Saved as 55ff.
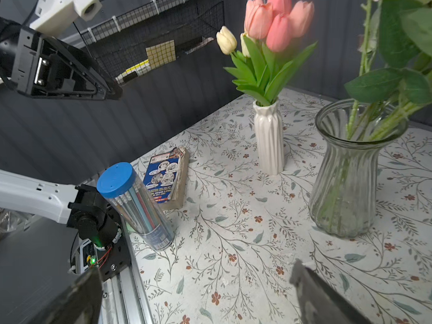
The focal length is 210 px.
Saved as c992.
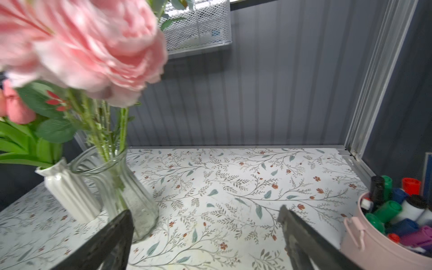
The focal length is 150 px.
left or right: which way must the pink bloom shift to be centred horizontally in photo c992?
Right.
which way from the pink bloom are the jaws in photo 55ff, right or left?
Left.
